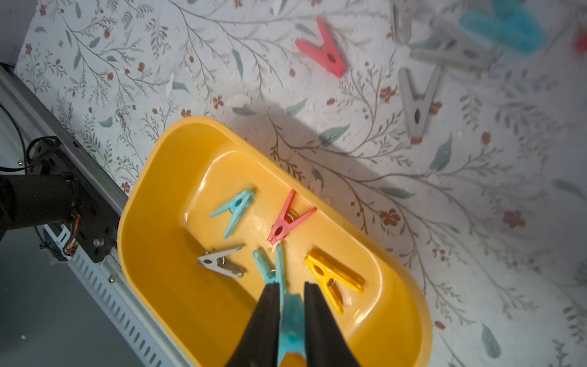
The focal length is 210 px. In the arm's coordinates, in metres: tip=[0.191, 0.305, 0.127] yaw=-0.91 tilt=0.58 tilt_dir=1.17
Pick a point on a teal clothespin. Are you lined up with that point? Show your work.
Teal clothespin: at (237, 205)
Where the gripper would land: (292, 297)
Offset right in the picture: about -0.092 m
Offset up in the picture: about 0.030 m
Picture right, in the arm's axes = (cos(yaw), sin(yaw)) = (cos(-0.91), sin(-0.91)) = (0.614, -0.790)
Picture up, in the arm's axes = (-sin(yaw), cos(yaw)) = (0.790, 0.614)
Move = offset right * picture right + offset up * picture up = -0.092 * (0.614, -0.790) + 0.030 * (0.790, 0.614) = (-0.033, 0.091) m
Goal = tip + move = (0.191, 0.305) + (-0.033, 0.091) = (0.158, 0.396) m
Length of the move = sqrt((-0.033)^2 + 0.091^2) = 0.097 m
Lined up (within 0.02 m)? 0.097 >= 0.02, so no
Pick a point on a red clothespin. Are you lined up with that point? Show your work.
Red clothespin: at (325, 55)
Where the gripper would land: (292, 297)
Offset right in the picture: about 0.002 m
Offset up in the picture: about 0.162 m
Picture right, in the arm's axes = (cos(yaw), sin(yaw)) = (cos(-0.91), sin(-0.91)) = (0.614, -0.790)
Picture up, in the arm's axes = (-sin(yaw), cos(yaw)) = (0.790, 0.614)
Move = offset right * picture right + offset up * picture up = 0.002 * (0.614, -0.790) + 0.162 * (0.790, 0.614) = (0.129, 0.098) m
Goal = tip + move = (0.191, 0.305) + (0.129, 0.098) = (0.320, 0.403) m
Length of the move = sqrt(0.129^2 + 0.098^2) = 0.162 m
Lined up (within 0.02 m)? 0.162 >= 0.02, so no
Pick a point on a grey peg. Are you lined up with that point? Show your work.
Grey peg: at (212, 260)
Where the gripper would land: (292, 297)
Offset right in the picture: about -0.121 m
Offset up in the picture: about -0.027 m (as if seen from straight overhead; perspective puts the point's pixel above the landing spot)
Picture right, in the arm's axes = (cos(yaw), sin(yaw)) = (cos(-0.91), sin(-0.91)) = (0.614, -0.790)
Picture up, in the arm's axes = (-sin(yaw), cos(yaw)) = (0.790, 0.614)
Move = offset right * picture right + offset up * picture up = -0.121 * (0.614, -0.790) + (-0.027) * (0.790, 0.614) = (-0.096, 0.079) m
Goal = tip + move = (0.191, 0.305) + (-0.096, 0.079) = (0.095, 0.384) m
Length of the move = sqrt((-0.096)^2 + 0.079^2) = 0.124 m
Lined up (within 0.02 m)? 0.124 >= 0.02, so no
